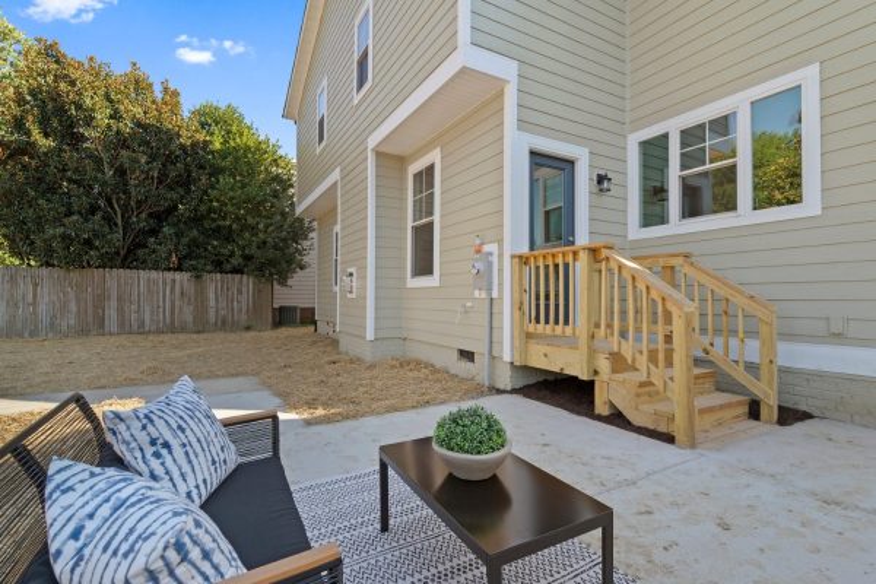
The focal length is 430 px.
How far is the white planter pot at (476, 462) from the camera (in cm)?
167.2
